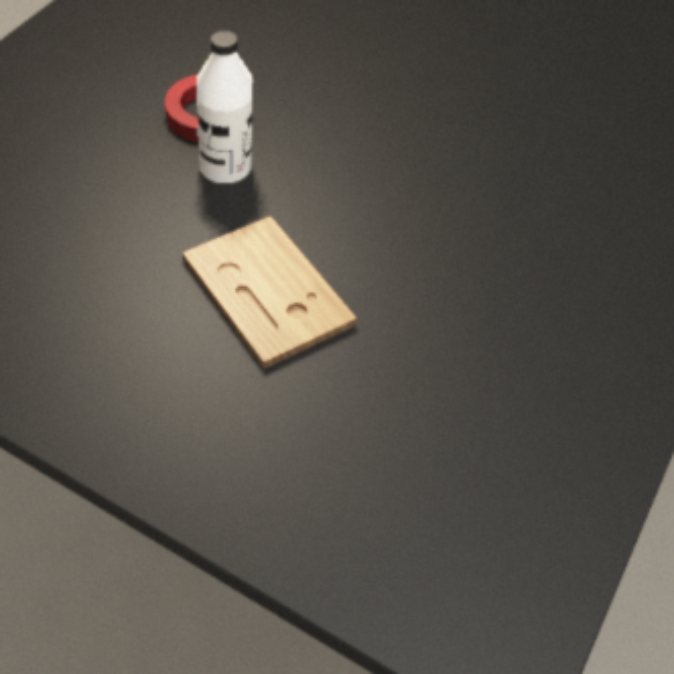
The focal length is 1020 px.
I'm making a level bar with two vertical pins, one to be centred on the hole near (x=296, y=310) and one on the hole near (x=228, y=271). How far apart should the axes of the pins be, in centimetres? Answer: 10 cm
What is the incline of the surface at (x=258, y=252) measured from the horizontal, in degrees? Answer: 0°
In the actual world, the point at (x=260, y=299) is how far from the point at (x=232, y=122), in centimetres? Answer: 23 cm
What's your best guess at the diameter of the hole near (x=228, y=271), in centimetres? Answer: 3 cm
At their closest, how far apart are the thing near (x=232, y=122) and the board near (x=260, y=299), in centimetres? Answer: 9 cm
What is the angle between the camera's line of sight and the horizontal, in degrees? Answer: 52°
